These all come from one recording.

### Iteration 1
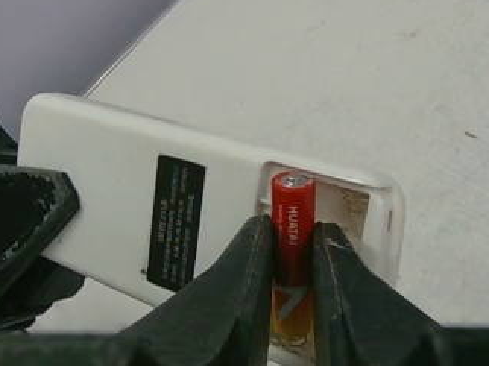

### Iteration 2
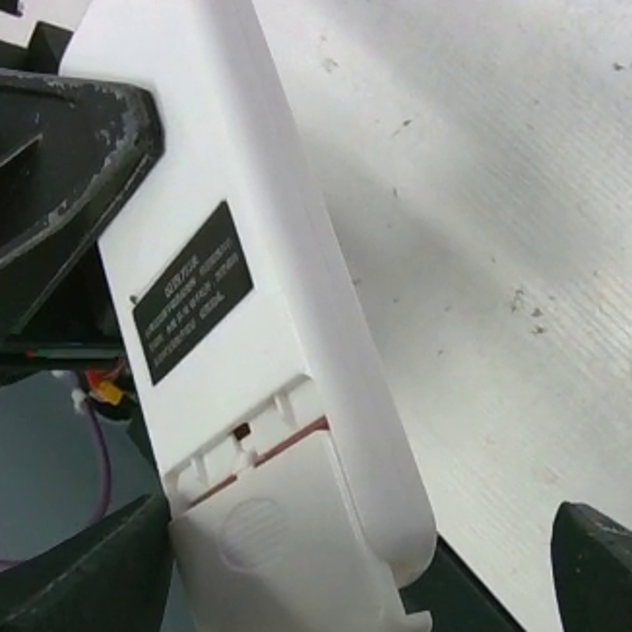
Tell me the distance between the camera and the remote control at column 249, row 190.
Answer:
12.2 cm
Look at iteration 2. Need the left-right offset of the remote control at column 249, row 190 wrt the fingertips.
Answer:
Left: 1.8 cm
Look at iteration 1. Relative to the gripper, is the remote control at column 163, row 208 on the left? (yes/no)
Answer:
Yes
